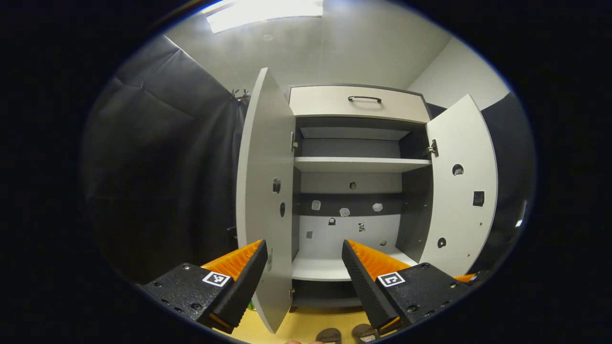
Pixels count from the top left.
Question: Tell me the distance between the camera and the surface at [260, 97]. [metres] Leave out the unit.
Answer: 0.234

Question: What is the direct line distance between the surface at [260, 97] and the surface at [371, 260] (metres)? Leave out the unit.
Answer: 0.304

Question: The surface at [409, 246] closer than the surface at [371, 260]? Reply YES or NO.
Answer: NO

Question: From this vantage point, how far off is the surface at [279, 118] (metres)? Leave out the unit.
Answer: 0.340

